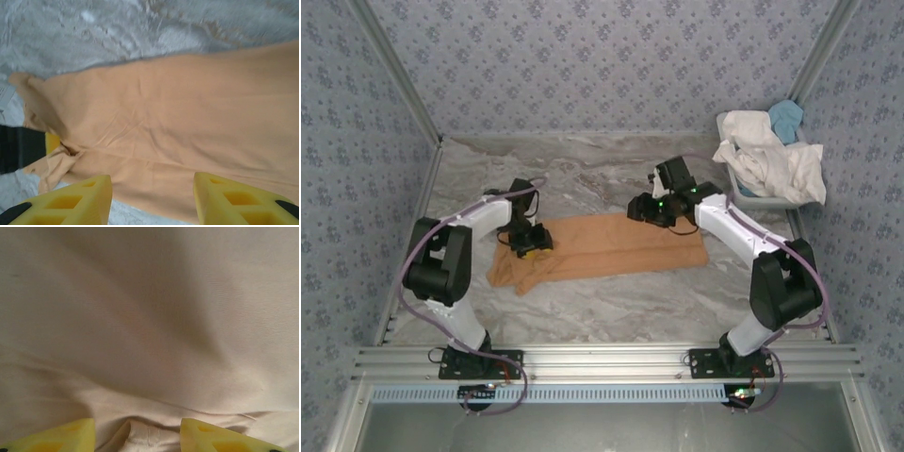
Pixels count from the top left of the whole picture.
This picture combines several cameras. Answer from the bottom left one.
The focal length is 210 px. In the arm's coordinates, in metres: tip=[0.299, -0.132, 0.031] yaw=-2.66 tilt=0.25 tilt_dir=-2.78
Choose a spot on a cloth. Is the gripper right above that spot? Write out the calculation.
Cloth: at (132, 331)
Going straight down, the gripper lands at: (129, 406)
Offset right in the picture ≈ 0.002 m
Offset up in the picture ≈ 0.042 m
Picture right, in the arm's axes = (cos(yaw), sin(yaw)) = (cos(-2.66), sin(-2.66)) = (-0.886, -0.463)
Picture up, in the arm's axes = (-sin(yaw), cos(yaw)) = (0.463, -0.886)
Move = offset right · picture right + offset up · picture up = 0.002 · (-0.886, -0.463) + 0.042 · (0.463, -0.886) = (0.018, -0.038) m
Target = tip + move = (0.299, -0.132) + (0.018, -0.038) = (0.317, -0.170) m
Distance to move = √(0.018² + (-0.038)²) = 0.042 m
Lined up (within 0.02 m)? 0.042 ≥ 0.02, so no
